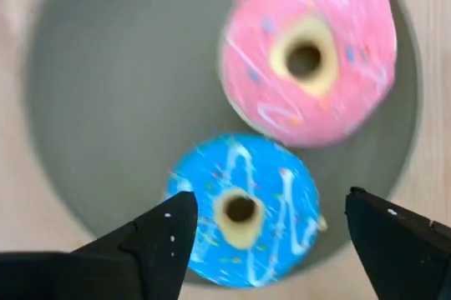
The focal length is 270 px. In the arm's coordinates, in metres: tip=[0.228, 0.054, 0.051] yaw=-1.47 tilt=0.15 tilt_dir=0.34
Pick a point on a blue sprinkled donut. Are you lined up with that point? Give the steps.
Blue sprinkled donut: at (244, 207)
Spot straight below the gripper: (267, 168)
Error right in the image ≈ -0.013 m
Error up in the image ≈ -0.025 m
Image right, in the arm's axes = (cos(yaw), sin(yaw)) = (cos(-1.47), sin(-1.47)) = (0.101, -0.995)
Image up, in the arm's axes = (-sin(yaw), cos(yaw)) = (0.995, 0.101)
Move = error right * image right + error up * image up = -0.013 * (0.101, -0.995) + (-0.025) * (0.995, 0.101) = (-0.026, 0.010) m
New position = tip + move = (0.228, 0.054) + (-0.026, 0.010) = (0.202, 0.064) m
Distance to move = sqrt((-0.026)^2 + 0.010^2) = 0.028 m
Lined up (within 0.02 m)? 0.028 >= 0.02, so no
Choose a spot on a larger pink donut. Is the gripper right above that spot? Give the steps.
Larger pink donut: at (311, 67)
Spot straight below the gripper: (267, 168)
Error right in the image ≈ 0.023 m
Error up in the image ≈ 0.054 m
Image right, in the arm's axes = (cos(yaw), sin(yaw)) = (cos(-1.47), sin(-1.47)) = (0.101, -0.995)
Image up, in the arm's axes = (-sin(yaw), cos(yaw)) = (0.995, 0.101)
Move = error right * image right + error up * image up = 0.023 * (0.101, -0.995) + 0.054 * (0.995, 0.101) = (0.056, -0.017) m
New position = tip + move = (0.228, 0.054) + (0.056, -0.017) = (0.284, 0.037) m
Distance to move = sqrt(0.056^2 + (-0.017)^2) = 0.059 m
Lined up (within 0.02 m)? 0.059 >= 0.02, so no
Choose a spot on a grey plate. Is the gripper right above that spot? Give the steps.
Grey plate: at (102, 108)
Spot straight below the gripper: (267, 168)
Error right in the image ≈ -0.098 m
Error up in the image ≈ 0.032 m
Image right, in the arm's axes = (cos(yaw), sin(yaw)) = (cos(-1.47), sin(-1.47)) = (0.101, -0.995)
Image up, in the arm's axes = (-sin(yaw), cos(yaw)) = (0.995, 0.101)
Move = error right * image right + error up * image up = -0.098 * (0.101, -0.995) + 0.032 * (0.995, 0.101) = (0.022, 0.101) m
New position = tip + move = (0.228, 0.054) + (0.022, 0.101) = (0.250, 0.155) m
Distance to move = sqrt(0.022^2 + 0.101^2) = 0.103 m
Lined up (within 0.02 m)? 0.103 >= 0.02, so no
